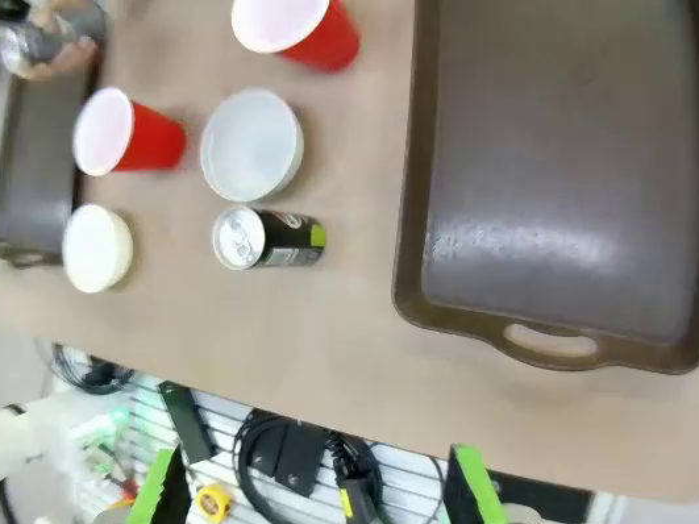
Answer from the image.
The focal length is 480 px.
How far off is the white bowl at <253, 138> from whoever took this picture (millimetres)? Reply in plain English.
From the viewpoint of this photo, the white bowl at <253, 138> is 476 mm away.
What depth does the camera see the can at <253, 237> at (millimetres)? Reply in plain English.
The range from the camera to the can at <253, 237> is 372 mm.
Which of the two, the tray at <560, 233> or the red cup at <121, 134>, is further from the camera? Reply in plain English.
Of the tray at <560, 233> and the red cup at <121, 134>, the one with the larger depth is the red cup.
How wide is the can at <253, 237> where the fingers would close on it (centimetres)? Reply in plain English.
The can at <253, 237> is roughly 4.6 cm across.
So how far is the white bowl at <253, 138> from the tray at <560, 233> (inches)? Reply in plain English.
The tray at <560, 233> lies at a distance from the white bowl at <253, 138> of about 12.5 in.
